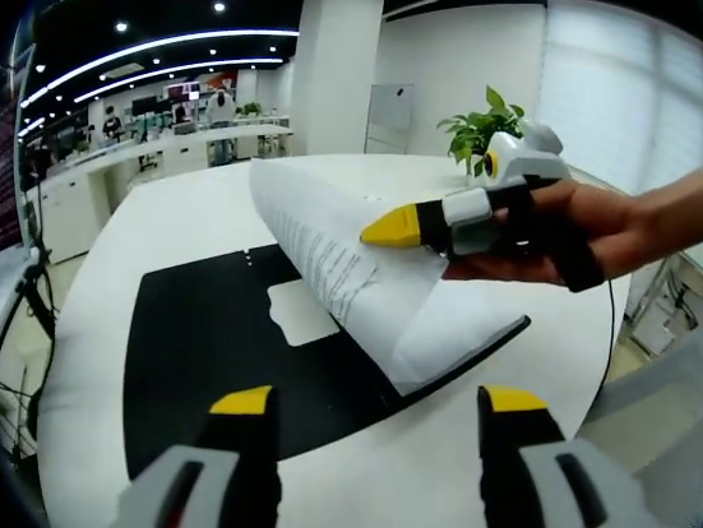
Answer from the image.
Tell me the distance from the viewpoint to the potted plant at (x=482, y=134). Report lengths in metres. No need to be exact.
Approximately 0.71m.

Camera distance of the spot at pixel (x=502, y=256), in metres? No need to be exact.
Estimated at 0.18m.

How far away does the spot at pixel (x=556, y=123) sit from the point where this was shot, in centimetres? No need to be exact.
The spot at pixel (x=556, y=123) sits about 160cm away.

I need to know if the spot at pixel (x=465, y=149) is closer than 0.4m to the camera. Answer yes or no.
no

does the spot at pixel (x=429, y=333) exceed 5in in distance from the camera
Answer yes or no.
yes

